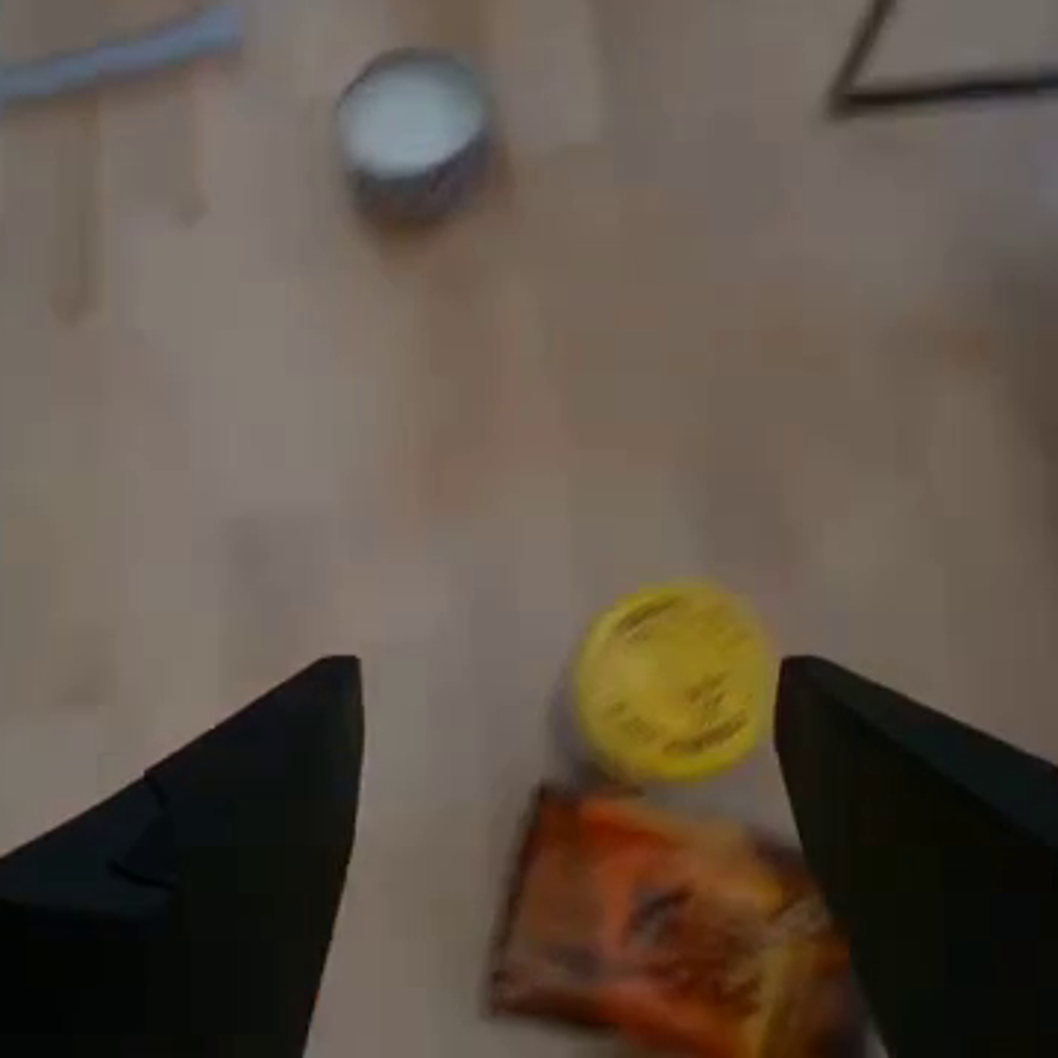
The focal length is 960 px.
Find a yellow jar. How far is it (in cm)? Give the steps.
Location: (674, 683)
Endpoints: (673, 583), (673, 780)
Apparent size = 780 - 583 = 197 px
Actual size ≈ 4.7 cm
Depth = focal length × actual size / apparent size = 960 × 4.7 / 197 = 22.9 cm
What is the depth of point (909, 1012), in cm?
8.0
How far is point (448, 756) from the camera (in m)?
0.330
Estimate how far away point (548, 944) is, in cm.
29.4
